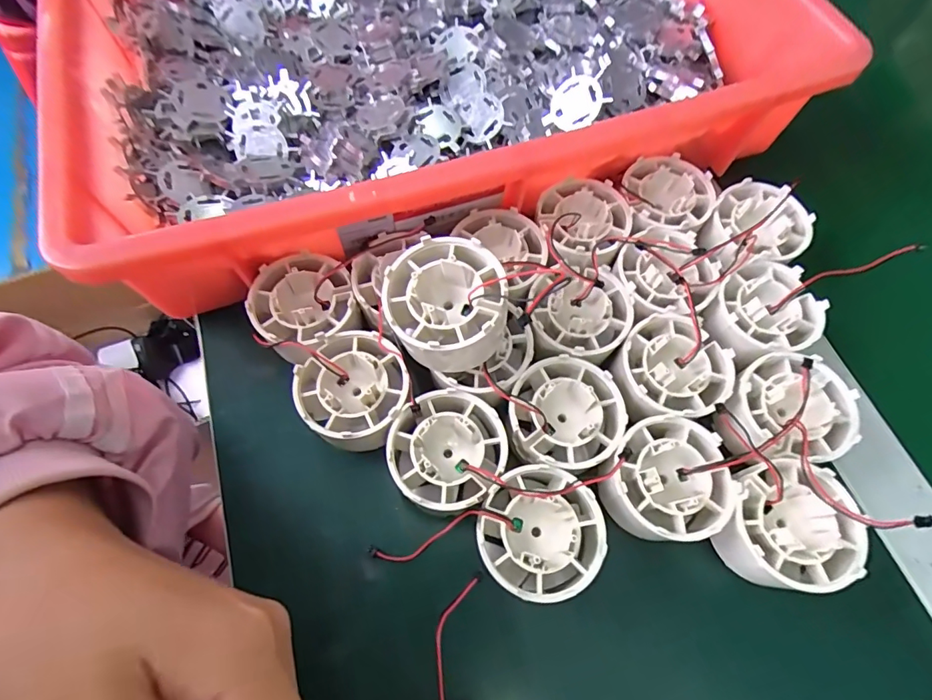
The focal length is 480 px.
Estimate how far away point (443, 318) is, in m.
0.191
